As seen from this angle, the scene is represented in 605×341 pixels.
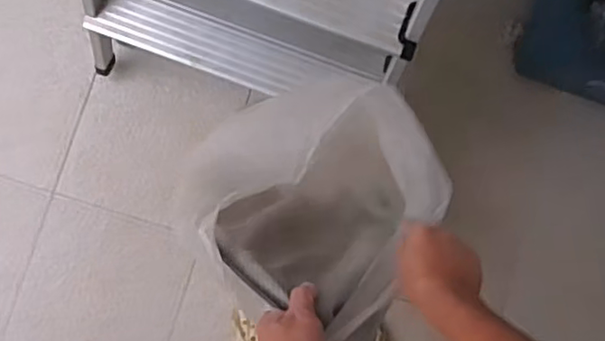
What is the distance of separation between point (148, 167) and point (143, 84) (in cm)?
16.4

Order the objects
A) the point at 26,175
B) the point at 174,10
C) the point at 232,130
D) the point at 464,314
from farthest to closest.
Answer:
the point at 26,175 > the point at 174,10 > the point at 232,130 > the point at 464,314

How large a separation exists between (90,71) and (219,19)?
35.7cm

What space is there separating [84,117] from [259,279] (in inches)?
28.92

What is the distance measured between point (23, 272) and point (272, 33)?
2.180 ft

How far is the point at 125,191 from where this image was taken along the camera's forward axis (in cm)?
116.4

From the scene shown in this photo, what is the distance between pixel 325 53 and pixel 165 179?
432 millimetres

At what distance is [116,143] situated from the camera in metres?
1.163

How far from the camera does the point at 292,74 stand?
36.86 inches

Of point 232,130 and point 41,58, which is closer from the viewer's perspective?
point 232,130

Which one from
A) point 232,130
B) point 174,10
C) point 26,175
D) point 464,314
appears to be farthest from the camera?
point 26,175

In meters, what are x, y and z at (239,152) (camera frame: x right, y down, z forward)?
(-0.071, -0.021, 0.681)

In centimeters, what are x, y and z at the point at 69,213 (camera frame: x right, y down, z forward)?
(-44.2, 8.0, 115.9)

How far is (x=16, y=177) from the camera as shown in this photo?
3.768ft

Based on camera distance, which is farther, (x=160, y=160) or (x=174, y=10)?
(x=160, y=160)

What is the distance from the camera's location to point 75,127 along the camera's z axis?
1.162 m

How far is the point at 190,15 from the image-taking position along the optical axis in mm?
953

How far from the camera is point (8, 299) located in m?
1.153

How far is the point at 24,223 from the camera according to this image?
1.153 meters

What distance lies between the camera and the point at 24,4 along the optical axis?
3.815 feet

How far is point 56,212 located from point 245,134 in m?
0.627

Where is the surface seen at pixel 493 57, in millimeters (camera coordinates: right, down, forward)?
(383, -229, 1216)
